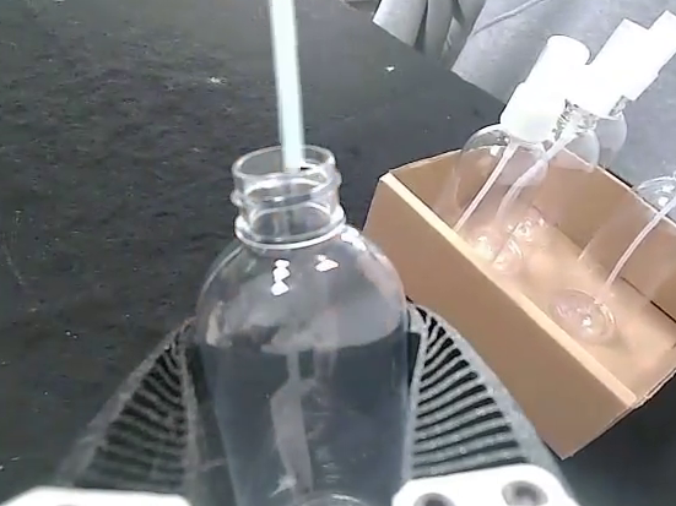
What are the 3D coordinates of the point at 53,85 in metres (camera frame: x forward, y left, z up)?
(0.350, 0.181, 0.107)

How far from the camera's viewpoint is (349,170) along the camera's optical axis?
0.362m

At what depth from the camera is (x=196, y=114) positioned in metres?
0.366

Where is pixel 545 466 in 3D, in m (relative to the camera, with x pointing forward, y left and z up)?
(0.088, -0.032, -0.033)

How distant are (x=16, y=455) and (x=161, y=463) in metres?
0.137

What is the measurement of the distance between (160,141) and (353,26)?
10.24 inches

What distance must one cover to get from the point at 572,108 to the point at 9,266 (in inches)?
10.81

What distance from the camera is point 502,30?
0.638 metres

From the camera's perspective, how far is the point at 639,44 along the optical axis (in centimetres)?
25.9

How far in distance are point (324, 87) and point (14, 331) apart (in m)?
0.282

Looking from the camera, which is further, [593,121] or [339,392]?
[593,121]

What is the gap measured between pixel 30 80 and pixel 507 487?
373mm

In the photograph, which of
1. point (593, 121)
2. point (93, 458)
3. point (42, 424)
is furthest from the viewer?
point (593, 121)

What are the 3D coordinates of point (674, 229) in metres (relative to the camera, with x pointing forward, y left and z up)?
(0.270, -0.162, 0.011)

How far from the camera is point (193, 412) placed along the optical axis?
0.371ft

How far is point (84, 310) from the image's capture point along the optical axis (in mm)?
249

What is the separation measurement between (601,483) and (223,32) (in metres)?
0.403

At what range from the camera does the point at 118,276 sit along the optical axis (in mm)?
265

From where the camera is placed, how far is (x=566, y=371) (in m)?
0.233

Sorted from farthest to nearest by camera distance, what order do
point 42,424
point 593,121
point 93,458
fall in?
point 593,121 > point 42,424 > point 93,458

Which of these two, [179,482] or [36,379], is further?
[36,379]

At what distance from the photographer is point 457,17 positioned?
673mm

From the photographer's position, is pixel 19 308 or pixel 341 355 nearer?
pixel 341 355
